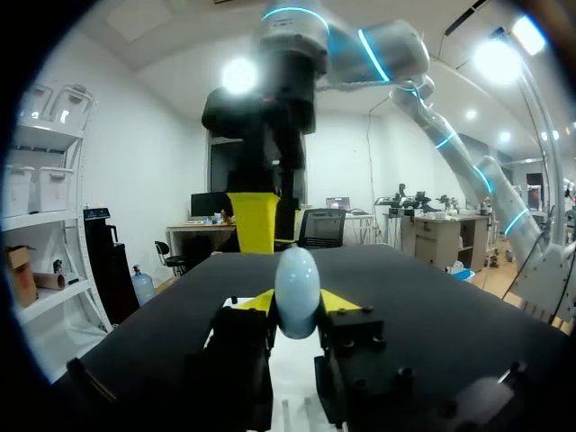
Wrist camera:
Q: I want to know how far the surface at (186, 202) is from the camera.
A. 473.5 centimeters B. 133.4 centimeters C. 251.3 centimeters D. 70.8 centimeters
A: C
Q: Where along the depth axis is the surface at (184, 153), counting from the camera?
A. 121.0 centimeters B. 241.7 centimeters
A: B
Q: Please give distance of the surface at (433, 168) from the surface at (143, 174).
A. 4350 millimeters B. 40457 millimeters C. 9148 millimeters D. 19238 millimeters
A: A
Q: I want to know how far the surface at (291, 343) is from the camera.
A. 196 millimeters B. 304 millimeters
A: A
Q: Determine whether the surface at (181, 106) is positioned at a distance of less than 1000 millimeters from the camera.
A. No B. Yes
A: A
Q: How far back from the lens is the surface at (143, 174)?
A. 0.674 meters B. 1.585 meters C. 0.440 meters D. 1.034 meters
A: B
